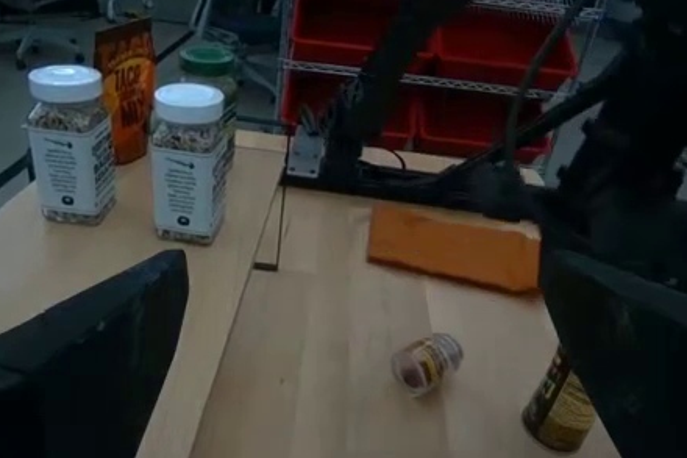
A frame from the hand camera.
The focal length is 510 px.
Question: Direction check: does moving the green-lidded jar @ (x=206, y=61) to the small jar @ (x=67, y=124) mean going left or right in the image?
Answer: left

Question: Considering only up and down in the image, which one takes the gripper toward the green-lidded jar @ (x=206, y=61)?
Answer: up

